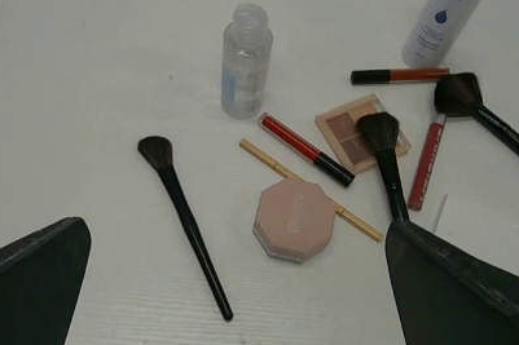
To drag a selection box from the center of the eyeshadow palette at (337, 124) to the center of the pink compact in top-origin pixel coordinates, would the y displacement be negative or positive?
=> positive
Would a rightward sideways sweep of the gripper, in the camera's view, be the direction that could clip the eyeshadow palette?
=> yes
